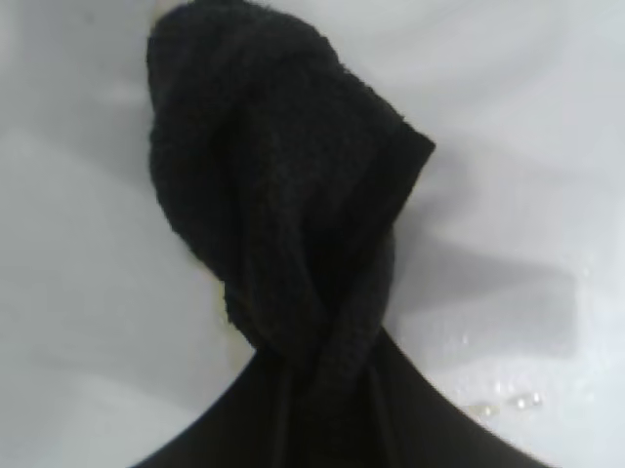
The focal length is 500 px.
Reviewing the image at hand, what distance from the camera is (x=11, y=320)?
134 mm

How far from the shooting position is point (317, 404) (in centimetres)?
9.0

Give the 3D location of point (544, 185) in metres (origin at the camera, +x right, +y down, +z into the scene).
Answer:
(0.057, -0.009, 0.125)

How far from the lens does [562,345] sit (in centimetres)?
13.1

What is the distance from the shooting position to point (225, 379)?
136 mm

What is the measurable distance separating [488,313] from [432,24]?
0.07m

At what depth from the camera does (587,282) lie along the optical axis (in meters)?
0.13

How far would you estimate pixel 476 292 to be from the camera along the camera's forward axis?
0.429 feet

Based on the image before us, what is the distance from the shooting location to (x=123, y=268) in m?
0.13

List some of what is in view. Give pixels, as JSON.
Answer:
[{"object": "black rag", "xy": [284, 205]}]

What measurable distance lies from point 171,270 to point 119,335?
0.02 metres

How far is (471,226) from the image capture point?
0.422ft

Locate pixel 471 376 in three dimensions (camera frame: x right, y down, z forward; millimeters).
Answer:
(41, 41, 133)

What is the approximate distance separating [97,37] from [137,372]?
8.8 centimetres

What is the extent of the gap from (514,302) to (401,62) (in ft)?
0.22
